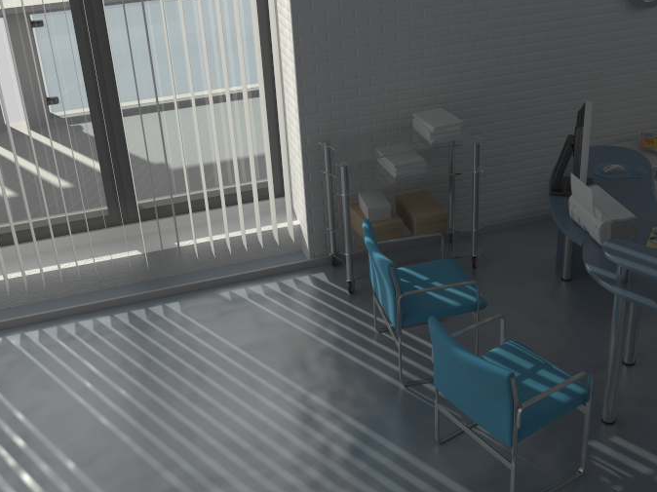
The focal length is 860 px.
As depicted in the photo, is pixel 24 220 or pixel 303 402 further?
pixel 24 220

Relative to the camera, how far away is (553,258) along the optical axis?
17.6ft

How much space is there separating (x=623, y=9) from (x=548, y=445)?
9.44ft

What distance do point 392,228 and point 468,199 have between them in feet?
2.74

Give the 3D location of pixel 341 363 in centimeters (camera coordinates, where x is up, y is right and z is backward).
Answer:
(-61, 7, -454)

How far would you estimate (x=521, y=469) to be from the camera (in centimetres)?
381

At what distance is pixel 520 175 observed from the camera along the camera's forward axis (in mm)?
5640

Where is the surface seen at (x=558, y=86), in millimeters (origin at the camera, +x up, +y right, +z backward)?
(1014, 1457, -5420)

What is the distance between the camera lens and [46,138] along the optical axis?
522 cm

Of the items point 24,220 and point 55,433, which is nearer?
point 55,433

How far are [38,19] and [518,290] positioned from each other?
318 centimetres

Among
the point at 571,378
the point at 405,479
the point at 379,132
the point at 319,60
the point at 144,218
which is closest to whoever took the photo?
the point at 571,378

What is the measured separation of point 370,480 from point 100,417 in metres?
1.39

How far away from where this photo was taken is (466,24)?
505 cm

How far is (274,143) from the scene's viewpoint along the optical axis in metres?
5.59

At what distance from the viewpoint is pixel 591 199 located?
3.86 metres

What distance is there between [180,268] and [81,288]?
1.99 ft

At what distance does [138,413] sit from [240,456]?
24.6 inches

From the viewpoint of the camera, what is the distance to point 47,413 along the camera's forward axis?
4331 millimetres

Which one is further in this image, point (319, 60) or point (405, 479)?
point (319, 60)

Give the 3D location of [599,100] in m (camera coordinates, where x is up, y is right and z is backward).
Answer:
(0.94, 1.77, -5.56)

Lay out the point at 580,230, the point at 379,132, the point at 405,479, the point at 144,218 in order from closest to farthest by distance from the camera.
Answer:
the point at 405,479 < the point at 580,230 < the point at 379,132 < the point at 144,218

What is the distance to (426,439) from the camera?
400cm
